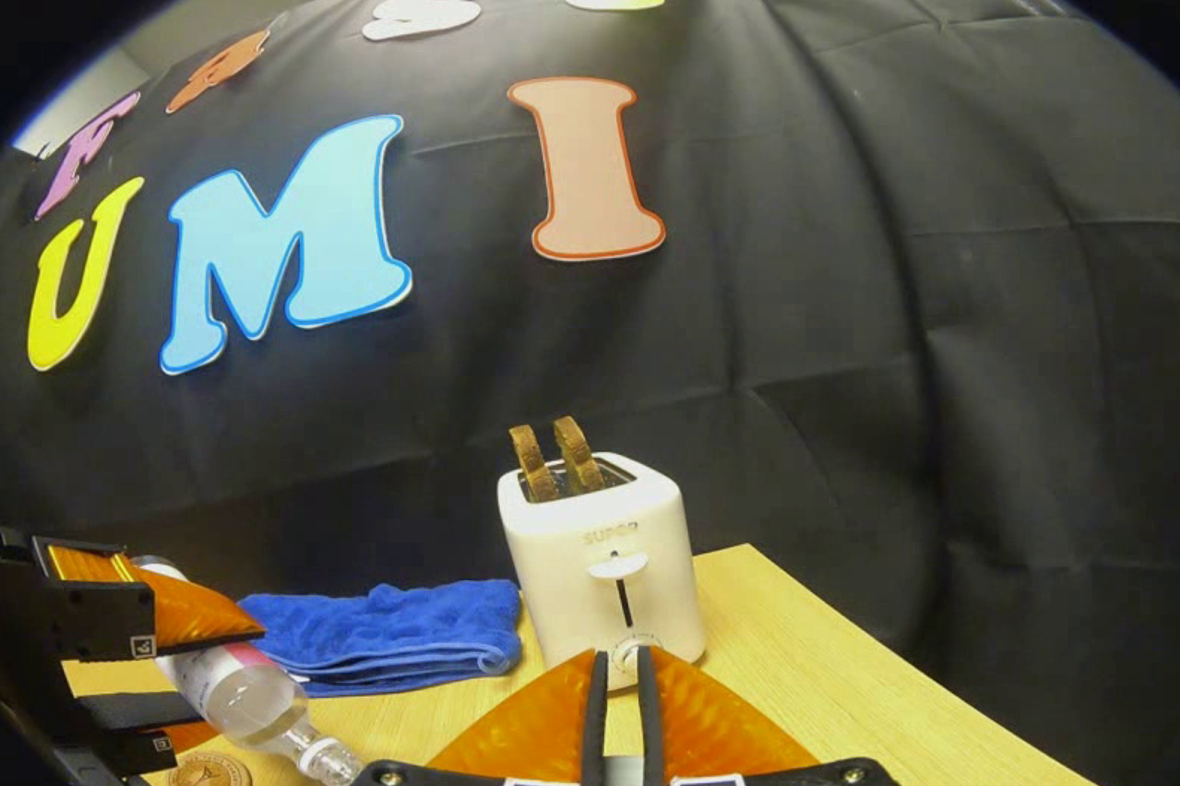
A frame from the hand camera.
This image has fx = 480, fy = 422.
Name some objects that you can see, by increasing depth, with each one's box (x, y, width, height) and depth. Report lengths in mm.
- white toaster: [498, 452, 208, 239], 287 mm
- blue towel: [240, 579, 281, 118], 379 mm
- blue letter M: [160, 115, 252, 259], 405 mm
- orange letter I: [507, 76, 158, 185], 497 mm

